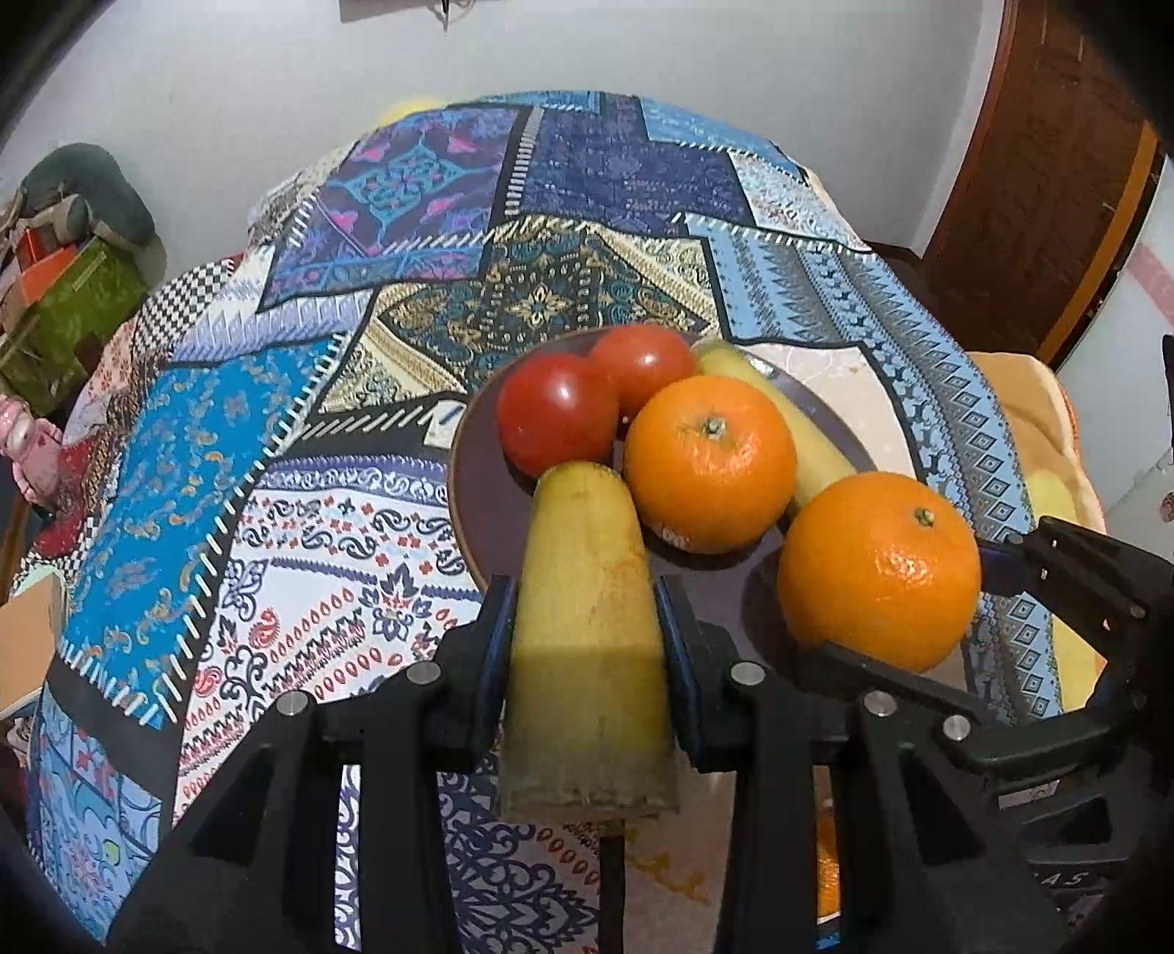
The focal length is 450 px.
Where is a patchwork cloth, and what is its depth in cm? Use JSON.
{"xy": [258, 541], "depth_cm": 15.4}
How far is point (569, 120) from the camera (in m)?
0.378
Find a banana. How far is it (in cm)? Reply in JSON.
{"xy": [821, 461], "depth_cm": 16.4}
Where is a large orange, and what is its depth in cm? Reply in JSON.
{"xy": [706, 448], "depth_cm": 14.1}
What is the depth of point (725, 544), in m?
0.149
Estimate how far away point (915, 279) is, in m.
1.562
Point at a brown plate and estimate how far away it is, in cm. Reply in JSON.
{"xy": [731, 588], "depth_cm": 16.2}
